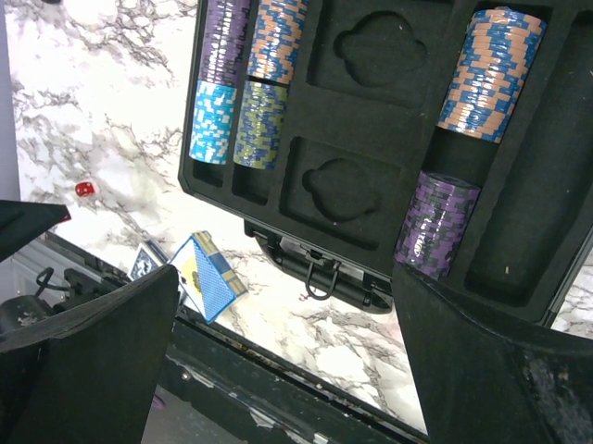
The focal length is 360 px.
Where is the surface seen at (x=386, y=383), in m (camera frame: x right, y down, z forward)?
(0.086, 0.156, 0.355)

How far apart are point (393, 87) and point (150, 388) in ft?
0.773

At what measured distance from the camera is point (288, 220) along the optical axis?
30.9cm

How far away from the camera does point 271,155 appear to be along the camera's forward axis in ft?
0.979

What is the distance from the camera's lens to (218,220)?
16.52 inches

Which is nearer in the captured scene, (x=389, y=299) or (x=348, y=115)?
(x=348, y=115)

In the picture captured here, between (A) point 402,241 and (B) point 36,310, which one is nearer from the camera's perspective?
(A) point 402,241

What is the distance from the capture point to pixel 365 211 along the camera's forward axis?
293 millimetres

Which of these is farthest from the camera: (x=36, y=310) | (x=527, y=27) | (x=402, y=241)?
(x=36, y=310)

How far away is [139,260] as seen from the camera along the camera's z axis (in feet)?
1.572

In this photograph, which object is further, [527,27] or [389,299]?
[389,299]

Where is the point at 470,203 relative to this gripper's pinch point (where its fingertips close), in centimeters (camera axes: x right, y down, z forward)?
(11.4, -3.3, 8.0)

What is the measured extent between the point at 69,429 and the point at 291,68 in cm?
26.1

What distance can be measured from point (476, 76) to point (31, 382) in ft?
0.772

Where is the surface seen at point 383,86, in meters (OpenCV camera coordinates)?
(0.060, -0.100, 0.261)

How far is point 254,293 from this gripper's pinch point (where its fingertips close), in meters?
0.277

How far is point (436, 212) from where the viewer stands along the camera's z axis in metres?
0.231

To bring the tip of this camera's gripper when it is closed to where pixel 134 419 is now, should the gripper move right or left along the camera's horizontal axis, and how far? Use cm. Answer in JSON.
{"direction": "left", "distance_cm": 4.4}

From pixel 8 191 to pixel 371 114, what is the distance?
0.703 metres

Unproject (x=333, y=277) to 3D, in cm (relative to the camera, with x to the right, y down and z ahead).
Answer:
(3.0, 4.7, 32.9)

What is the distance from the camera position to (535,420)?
0.062m

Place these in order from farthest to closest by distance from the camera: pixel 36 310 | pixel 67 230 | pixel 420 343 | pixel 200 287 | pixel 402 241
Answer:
pixel 67 230, pixel 36 310, pixel 200 287, pixel 402 241, pixel 420 343

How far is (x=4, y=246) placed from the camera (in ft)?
1.080

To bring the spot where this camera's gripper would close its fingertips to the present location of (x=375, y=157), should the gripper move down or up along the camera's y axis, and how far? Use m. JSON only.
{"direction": "up", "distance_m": 0.068}

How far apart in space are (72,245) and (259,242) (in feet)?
1.363

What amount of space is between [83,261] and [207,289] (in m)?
0.302

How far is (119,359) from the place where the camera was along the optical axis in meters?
0.100
